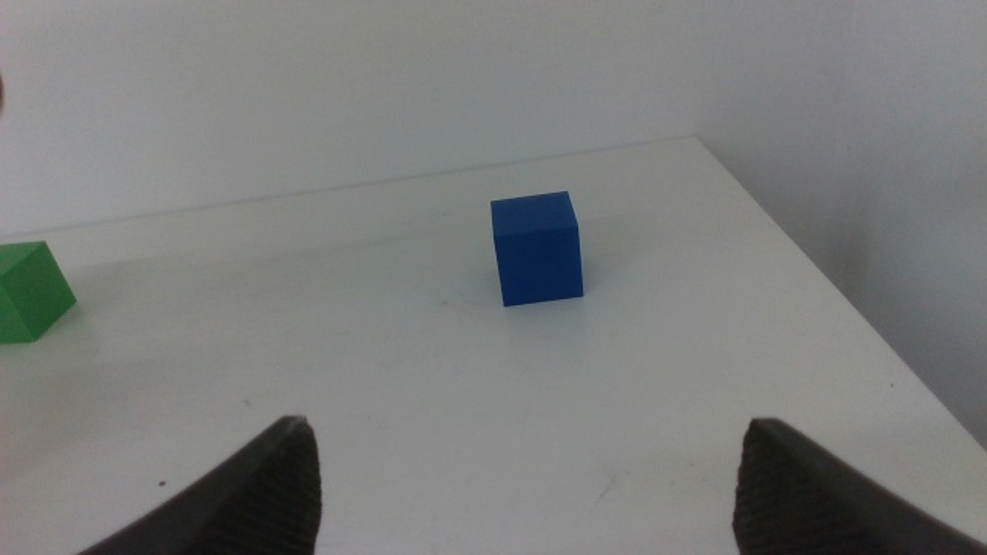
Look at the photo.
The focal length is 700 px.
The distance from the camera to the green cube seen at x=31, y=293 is forty-seven centimetres.
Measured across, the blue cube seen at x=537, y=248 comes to five centimetres.
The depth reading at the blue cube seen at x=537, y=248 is forty-one centimetres.
